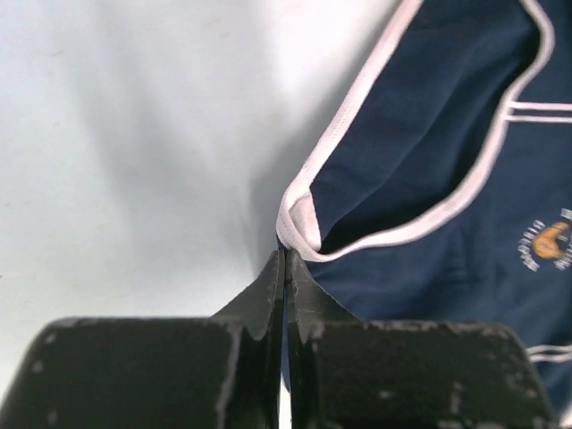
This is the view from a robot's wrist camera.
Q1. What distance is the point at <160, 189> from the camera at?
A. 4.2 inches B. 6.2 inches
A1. B

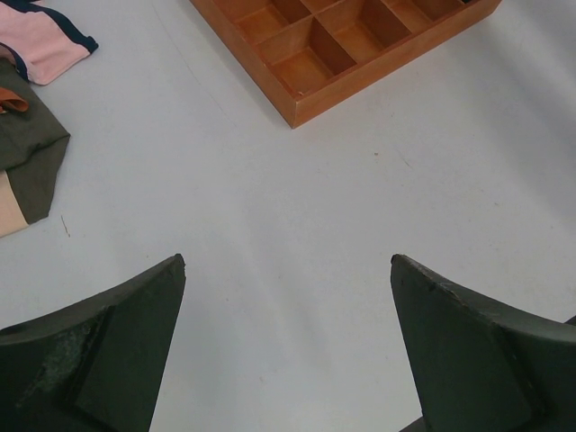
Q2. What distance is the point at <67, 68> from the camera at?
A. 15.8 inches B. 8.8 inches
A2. A

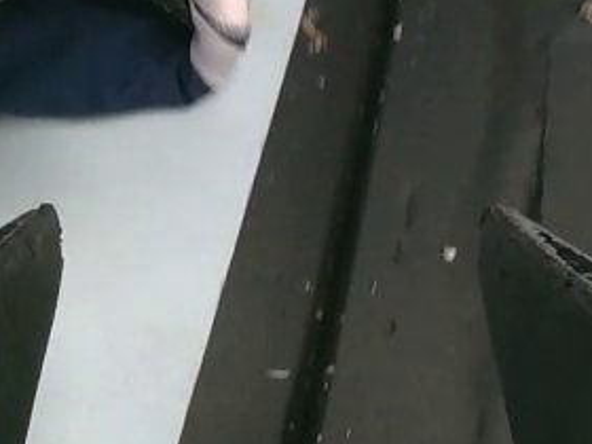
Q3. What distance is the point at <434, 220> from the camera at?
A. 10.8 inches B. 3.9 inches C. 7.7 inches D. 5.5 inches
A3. A

